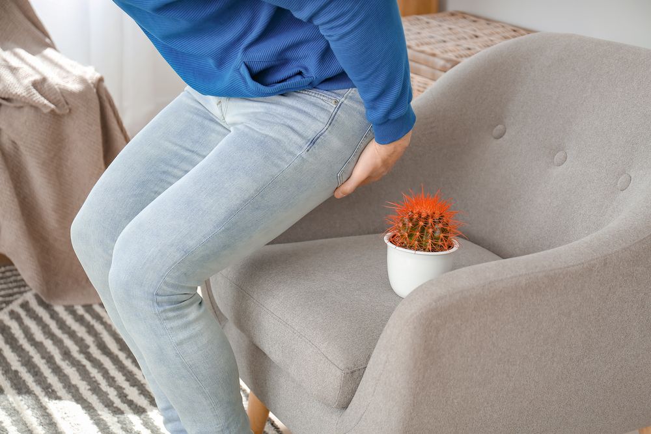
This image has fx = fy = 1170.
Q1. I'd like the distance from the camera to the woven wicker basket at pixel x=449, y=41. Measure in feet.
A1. 9.9

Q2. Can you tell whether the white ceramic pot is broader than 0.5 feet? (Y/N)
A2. N

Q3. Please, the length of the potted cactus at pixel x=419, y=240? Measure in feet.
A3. 0.6

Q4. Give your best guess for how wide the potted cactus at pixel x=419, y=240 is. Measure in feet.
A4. 0.4

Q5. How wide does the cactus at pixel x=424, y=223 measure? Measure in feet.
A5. 0.4

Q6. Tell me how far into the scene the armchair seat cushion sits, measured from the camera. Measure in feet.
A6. 6.3

